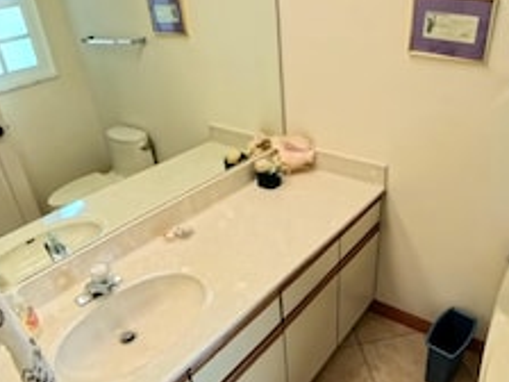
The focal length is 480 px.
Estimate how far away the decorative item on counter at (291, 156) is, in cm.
208.4
